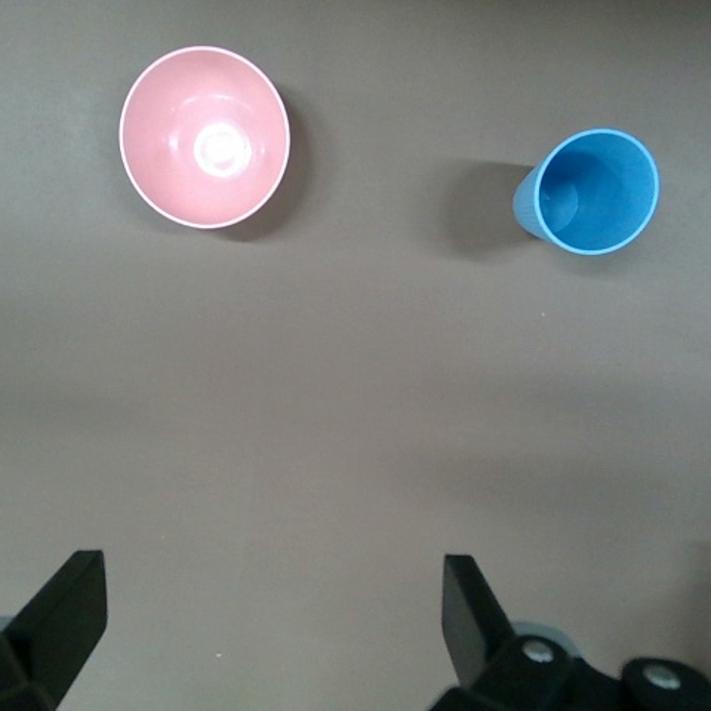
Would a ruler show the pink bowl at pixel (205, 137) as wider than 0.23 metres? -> no
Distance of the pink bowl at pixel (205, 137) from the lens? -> around 496 millimetres
